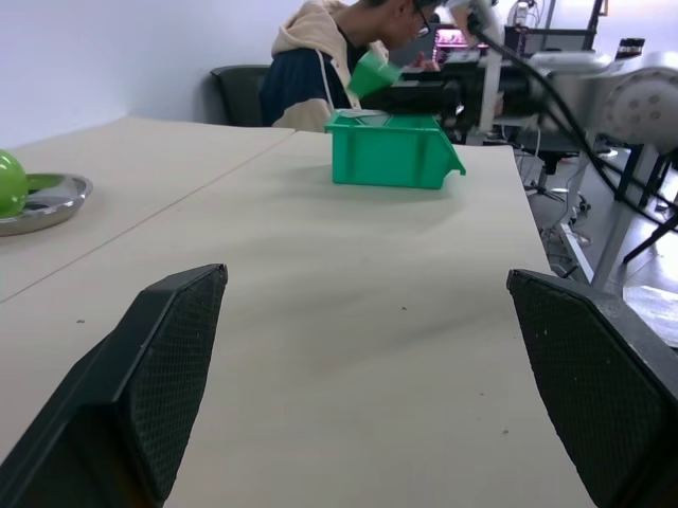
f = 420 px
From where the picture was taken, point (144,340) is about 6.4 cm away.
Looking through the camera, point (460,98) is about 34.5 cm away.
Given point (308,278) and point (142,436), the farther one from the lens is point (308,278).
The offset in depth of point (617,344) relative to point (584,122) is -26.7 cm.
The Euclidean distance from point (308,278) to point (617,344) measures 29.3 cm.
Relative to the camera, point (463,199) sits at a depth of 52.7 cm.
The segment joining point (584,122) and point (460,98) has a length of 10.1 cm.
